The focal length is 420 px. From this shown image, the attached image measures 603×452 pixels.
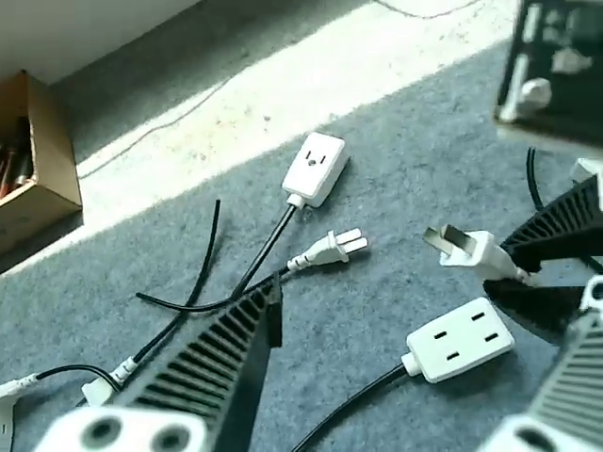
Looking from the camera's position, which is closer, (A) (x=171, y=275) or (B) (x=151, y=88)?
(A) (x=171, y=275)

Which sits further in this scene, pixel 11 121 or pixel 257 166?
pixel 11 121

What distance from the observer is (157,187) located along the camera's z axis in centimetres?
34.3

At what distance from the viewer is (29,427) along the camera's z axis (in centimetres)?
30.5

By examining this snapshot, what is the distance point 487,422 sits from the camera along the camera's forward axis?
22.4cm

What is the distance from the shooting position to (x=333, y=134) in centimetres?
31.0

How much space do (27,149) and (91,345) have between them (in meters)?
0.211

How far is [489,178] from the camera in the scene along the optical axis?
0.267m

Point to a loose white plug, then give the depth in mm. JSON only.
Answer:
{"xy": [330, 249], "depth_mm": 277}

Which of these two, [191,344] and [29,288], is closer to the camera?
[191,344]

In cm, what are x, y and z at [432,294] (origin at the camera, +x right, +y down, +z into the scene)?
(7.8, 4.0, 25.4)

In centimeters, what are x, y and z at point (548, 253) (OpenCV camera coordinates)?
(9.8, 1.1, 16.9)

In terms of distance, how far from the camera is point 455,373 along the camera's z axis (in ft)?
0.754

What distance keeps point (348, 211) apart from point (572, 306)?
0.161 m

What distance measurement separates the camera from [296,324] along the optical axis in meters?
0.272

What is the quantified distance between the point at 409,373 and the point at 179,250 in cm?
18.2

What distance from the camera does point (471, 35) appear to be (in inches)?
11.99

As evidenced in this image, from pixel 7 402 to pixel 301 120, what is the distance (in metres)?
0.302
